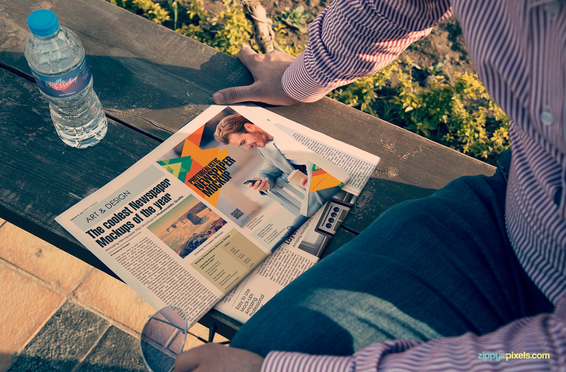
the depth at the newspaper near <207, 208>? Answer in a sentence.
The camera's distance to the newspaper near <207, 208> comes out to 60.5 cm.
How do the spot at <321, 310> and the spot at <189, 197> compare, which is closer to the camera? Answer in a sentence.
The spot at <321, 310> and the spot at <189, 197> differ in depth, and the closer of them is the spot at <321, 310>.
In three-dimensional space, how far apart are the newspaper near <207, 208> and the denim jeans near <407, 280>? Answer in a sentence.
distance from the newspaper near <207, 208> to the denim jeans near <407, 280> is roughly 28.1 cm
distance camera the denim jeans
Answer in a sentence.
In camera coordinates, the denim jeans have a depth of 47.2 cm.
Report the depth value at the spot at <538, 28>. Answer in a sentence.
The range from the camera to the spot at <538, 28> is 38.5 cm.
